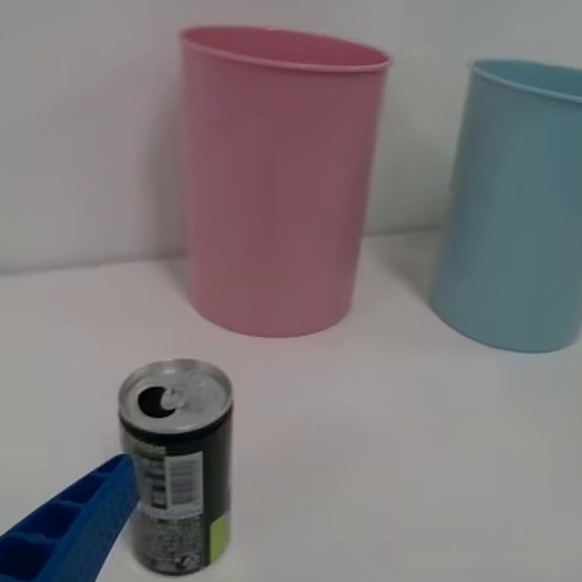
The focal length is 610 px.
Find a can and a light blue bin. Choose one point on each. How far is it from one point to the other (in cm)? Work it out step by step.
Can: pixel (178, 432), depth ~ 27.1 cm
Light blue bin: pixel (542, 183), depth ~ 47.2 cm
Gap in the image plane ~ 26.2 cm
Depth gap = 47.2 - 27.1 = 20.1 cm
Total distance = sqrt(gap in the image plane**2 + depth gap**2) = sqrt(26.2**2 + 20.1**2) = 33.0 cm
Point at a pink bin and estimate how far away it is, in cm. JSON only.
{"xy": [280, 155], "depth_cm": 44.4}
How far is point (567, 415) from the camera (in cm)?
47.6
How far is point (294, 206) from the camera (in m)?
0.468
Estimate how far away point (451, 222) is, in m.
0.556
